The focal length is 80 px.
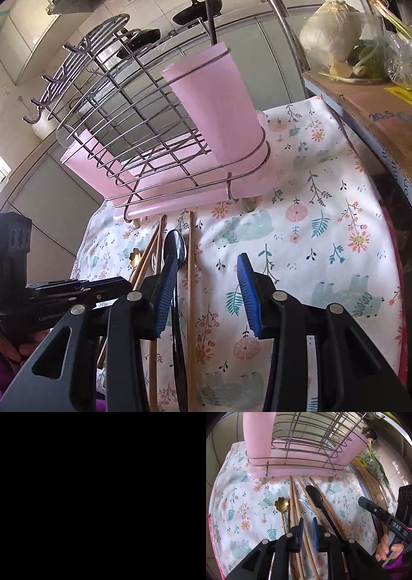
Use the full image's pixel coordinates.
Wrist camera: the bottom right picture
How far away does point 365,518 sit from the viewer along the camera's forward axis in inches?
8.80

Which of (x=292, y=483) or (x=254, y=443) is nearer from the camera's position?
(x=254, y=443)

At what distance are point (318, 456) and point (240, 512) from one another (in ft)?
0.79

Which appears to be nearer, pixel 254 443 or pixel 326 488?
pixel 254 443

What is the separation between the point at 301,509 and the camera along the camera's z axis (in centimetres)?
16.7

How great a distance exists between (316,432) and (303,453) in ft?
3.00

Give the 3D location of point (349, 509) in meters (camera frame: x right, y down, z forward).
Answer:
(0.122, 0.028, 0.216)

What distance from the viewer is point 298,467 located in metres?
0.17

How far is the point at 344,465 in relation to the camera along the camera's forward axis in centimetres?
19.4

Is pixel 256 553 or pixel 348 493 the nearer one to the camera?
pixel 256 553

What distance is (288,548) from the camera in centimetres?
6.5

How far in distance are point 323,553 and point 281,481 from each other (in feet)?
0.61

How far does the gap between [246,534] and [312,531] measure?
0.439 feet

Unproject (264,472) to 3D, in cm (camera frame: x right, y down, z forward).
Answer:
(-8.7, -5.4, 13.5)

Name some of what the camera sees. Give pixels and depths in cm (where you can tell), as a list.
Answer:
- clear plastic utensil (303,501)
- floral cloth (238,492)
- wire rack (303,443)
- pink plastic liner (257,437)
- gold flower-shaped spoon (281,504): 15.0 cm
- black spoon (315,494): 17.5 cm

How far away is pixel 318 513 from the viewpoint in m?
0.15

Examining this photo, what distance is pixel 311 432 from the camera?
2.341 ft

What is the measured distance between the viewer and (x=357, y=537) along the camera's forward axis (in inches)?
7.14
